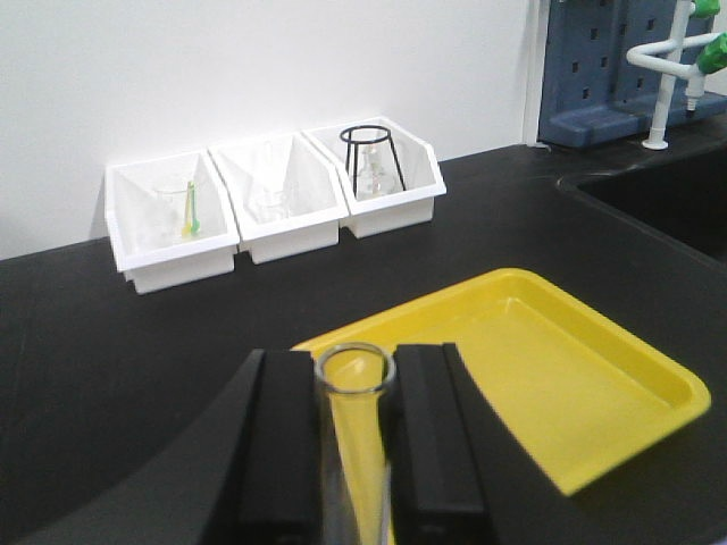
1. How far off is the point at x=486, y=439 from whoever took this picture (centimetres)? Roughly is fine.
9
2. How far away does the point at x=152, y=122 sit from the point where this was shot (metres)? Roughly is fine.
0.84
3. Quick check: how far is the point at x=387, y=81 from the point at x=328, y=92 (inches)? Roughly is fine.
4
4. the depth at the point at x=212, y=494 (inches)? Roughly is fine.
3
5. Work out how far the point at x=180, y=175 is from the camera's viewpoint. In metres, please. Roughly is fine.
0.87
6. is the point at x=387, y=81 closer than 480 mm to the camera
No
